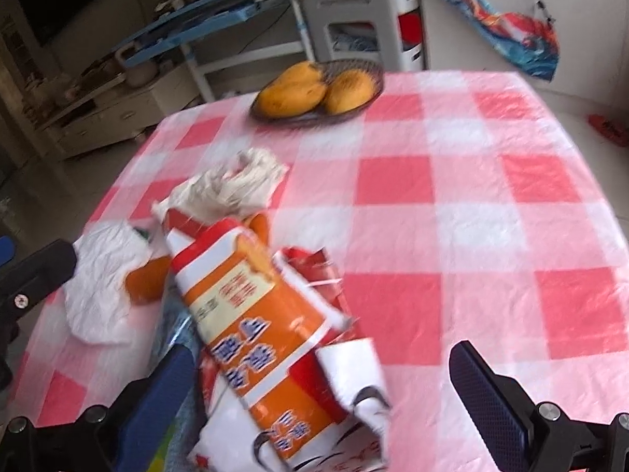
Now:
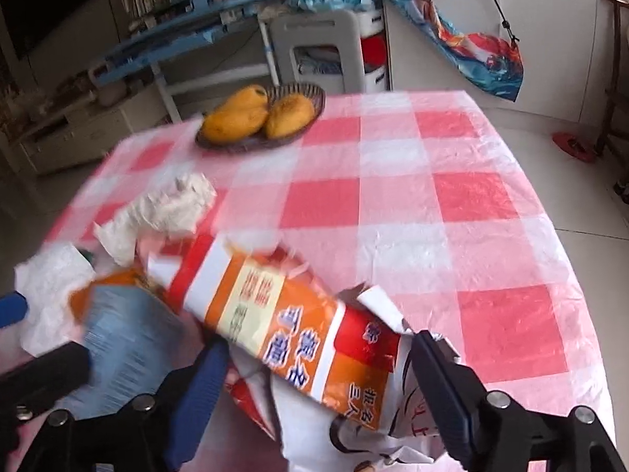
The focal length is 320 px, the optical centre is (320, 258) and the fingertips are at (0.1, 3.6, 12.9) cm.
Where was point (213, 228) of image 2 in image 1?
[282, 205]
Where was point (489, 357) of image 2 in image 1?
[565, 334]
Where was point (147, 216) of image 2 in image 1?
[211, 191]
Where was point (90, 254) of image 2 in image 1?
[145, 233]
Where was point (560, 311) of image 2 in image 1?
[623, 293]
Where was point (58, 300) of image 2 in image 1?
[113, 282]
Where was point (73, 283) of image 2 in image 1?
[128, 264]
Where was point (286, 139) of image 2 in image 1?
[348, 115]
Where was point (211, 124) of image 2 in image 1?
[268, 98]
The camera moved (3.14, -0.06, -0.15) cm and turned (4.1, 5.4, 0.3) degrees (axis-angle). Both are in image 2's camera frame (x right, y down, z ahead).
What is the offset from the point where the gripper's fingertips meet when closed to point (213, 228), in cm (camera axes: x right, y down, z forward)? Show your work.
Match in image 1: (282, 205)
Lens distortion: too large to triangulate
Estimated depth ~ 23.4 cm
Right of the camera ~ -8.1 cm
Down from the camera ~ -2.2 cm
Offset = (right, down, depth) - fingertips = (-8.1, -2.2, 23.4) - (0.1, 3.6, 12.9) = (-8.2, -5.8, 10.5) cm
If I closed now, would that point be between the fingertips? no
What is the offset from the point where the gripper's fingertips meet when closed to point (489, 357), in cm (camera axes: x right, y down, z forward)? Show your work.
Match in image 1: (565, 334)
Lens distortion: too large to triangulate
Estimated depth ~ 13.4 cm
Right of the camera ~ 8.2 cm
Down from the camera ~ 4.8 cm
Offset = (right, down, depth) - fingertips = (8.2, 4.8, 13.4) - (0.1, 3.6, 12.9) = (8.1, 1.2, 0.5) cm
If I closed now, would that point be between the fingertips? no
